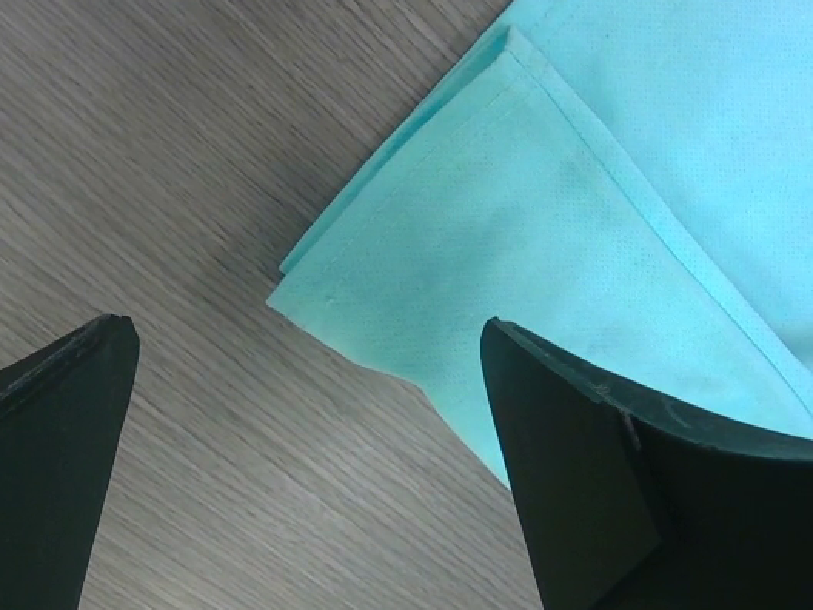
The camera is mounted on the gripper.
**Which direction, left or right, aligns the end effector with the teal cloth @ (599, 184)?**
Relative to the gripper, the teal cloth @ (599, 184) is on the right.

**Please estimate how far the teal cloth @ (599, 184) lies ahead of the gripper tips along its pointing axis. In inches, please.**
Moving straight along its axis, the tool tip reaches the level of the teal cloth @ (599, 184) after 2.5 in.

